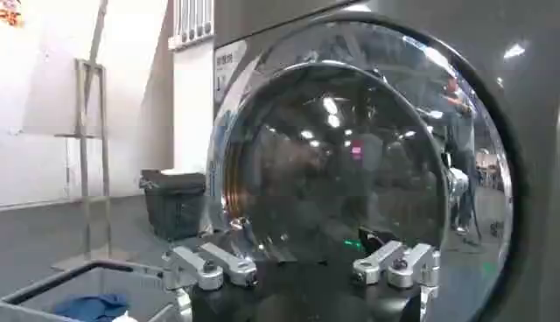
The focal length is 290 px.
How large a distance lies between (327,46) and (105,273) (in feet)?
3.214

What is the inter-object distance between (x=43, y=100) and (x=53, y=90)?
0.060 metres

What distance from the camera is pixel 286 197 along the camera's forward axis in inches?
23.78

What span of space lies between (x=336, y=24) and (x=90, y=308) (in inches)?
39.18

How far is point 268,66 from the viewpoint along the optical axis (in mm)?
524

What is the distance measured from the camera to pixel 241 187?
25.35 inches

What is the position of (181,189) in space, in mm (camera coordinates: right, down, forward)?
(-698, 155, 1980)

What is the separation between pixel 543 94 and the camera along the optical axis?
1.093 feet

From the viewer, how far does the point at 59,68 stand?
128.0 cm

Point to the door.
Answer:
(351, 157)

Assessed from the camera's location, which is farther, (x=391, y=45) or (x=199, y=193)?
(x=199, y=193)

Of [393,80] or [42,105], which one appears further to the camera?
[42,105]

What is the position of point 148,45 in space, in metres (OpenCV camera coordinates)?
(-0.743, -0.667, 1.579)

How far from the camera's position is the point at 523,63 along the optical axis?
0.342 metres

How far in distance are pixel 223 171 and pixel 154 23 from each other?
1.360 metres

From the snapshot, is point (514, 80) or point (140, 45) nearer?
point (514, 80)

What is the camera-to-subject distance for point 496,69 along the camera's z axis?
0.354 metres

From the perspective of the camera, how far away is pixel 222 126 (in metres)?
0.612
